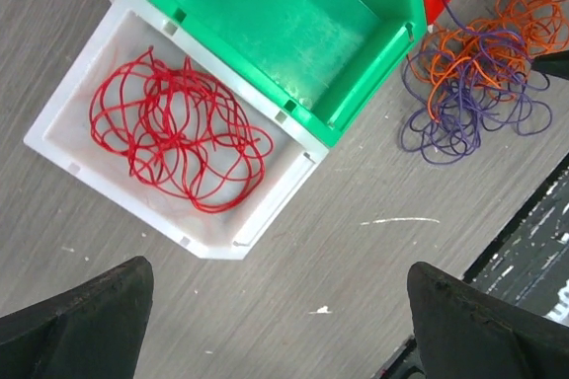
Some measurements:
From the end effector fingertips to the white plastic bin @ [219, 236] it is 20.3 cm.
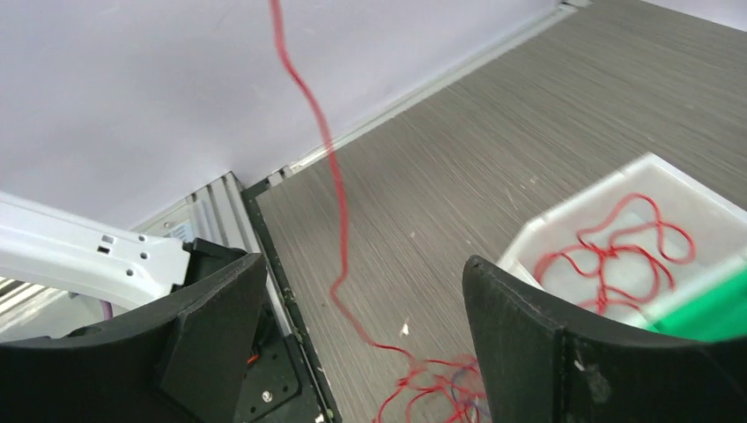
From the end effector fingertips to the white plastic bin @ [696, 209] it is 34.8 cm.
